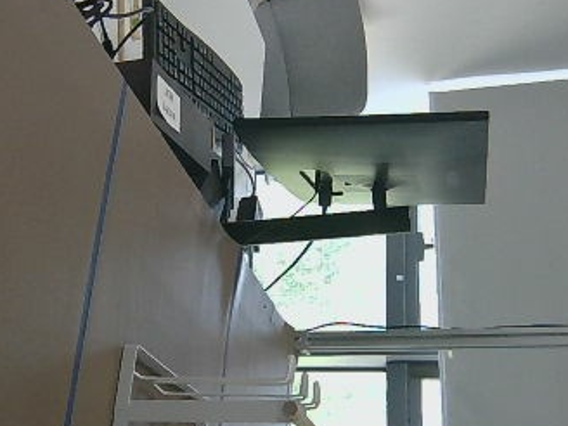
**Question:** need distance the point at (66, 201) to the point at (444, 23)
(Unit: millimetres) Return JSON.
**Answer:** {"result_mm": 2163}

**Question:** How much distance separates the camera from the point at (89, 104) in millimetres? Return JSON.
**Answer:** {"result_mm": 725}

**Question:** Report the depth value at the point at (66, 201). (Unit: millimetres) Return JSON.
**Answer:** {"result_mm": 671}

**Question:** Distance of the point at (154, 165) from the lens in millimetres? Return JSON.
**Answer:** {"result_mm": 869}

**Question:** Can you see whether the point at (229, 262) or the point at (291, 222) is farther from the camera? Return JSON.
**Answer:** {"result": "point at (291, 222)"}

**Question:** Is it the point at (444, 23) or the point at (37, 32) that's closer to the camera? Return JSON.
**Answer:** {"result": "point at (37, 32)"}

